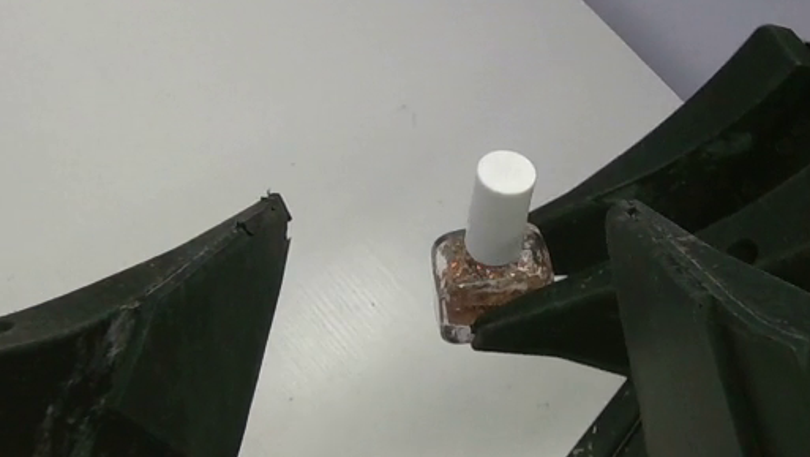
The white cap located at (507, 176) right or left of gripper?
right
To get to the polish bottle, does the white cap located at (507, 176) need to travel up or down in the frame?
down
